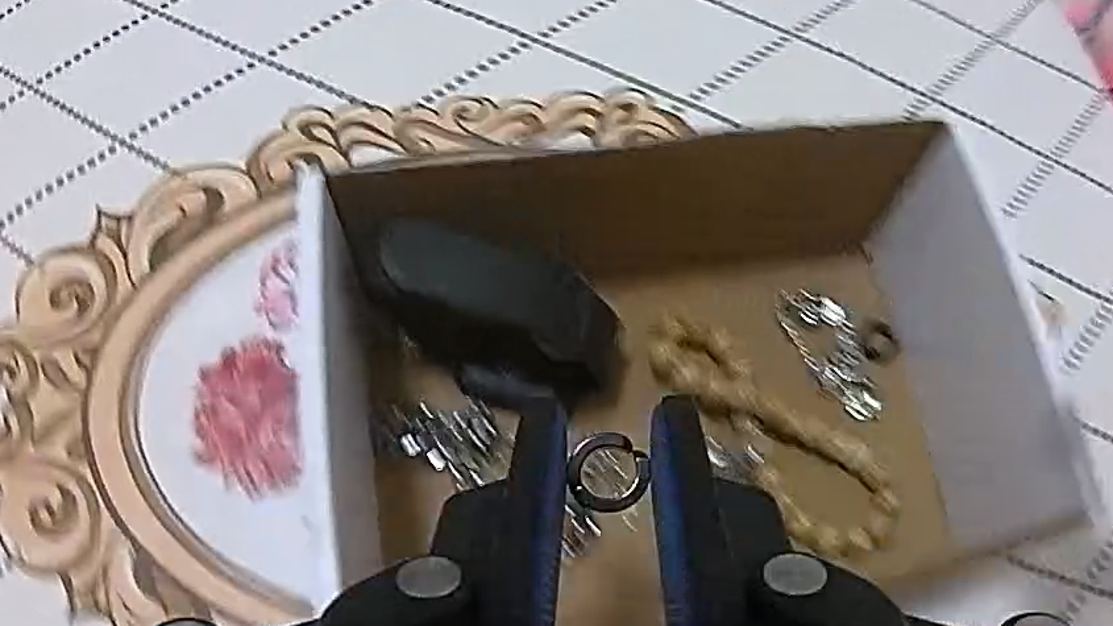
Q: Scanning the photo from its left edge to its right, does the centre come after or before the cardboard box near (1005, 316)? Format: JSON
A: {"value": "before"}
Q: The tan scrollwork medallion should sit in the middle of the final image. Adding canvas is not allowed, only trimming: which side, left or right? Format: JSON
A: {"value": "right"}
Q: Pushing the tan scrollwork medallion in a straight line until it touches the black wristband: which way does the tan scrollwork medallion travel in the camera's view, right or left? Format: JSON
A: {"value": "right"}
